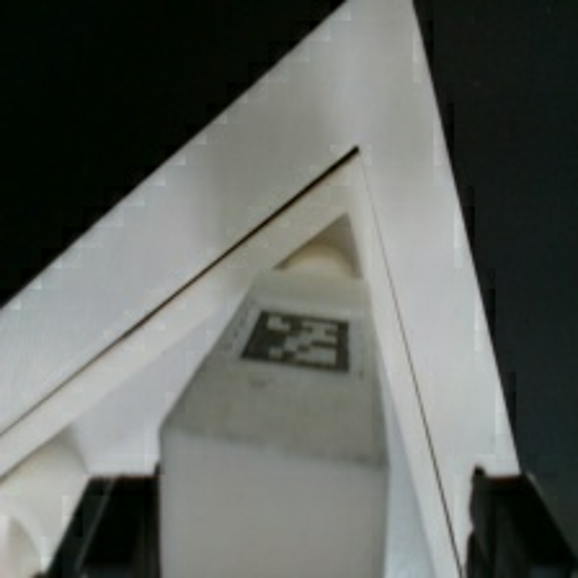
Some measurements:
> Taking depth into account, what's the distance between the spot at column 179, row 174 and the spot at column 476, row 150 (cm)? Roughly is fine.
Approximately 9 cm.
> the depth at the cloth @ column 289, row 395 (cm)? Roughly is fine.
I can't spot any cloth.
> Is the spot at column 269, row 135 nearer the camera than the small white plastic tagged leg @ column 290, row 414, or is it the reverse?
The small white plastic tagged leg @ column 290, row 414 is in front.
